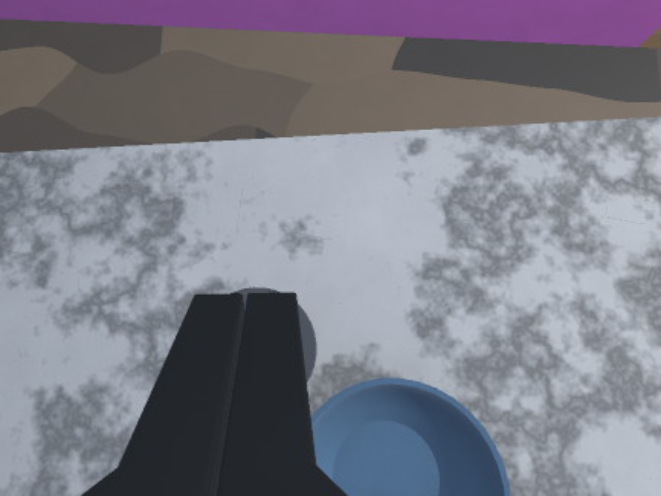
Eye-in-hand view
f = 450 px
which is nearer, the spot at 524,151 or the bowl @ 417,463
the bowl @ 417,463
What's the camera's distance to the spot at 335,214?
29.2 cm
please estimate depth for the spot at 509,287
28.8 cm
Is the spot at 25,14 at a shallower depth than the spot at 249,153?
no
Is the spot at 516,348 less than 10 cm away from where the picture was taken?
no
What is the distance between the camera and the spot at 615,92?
32.0 cm
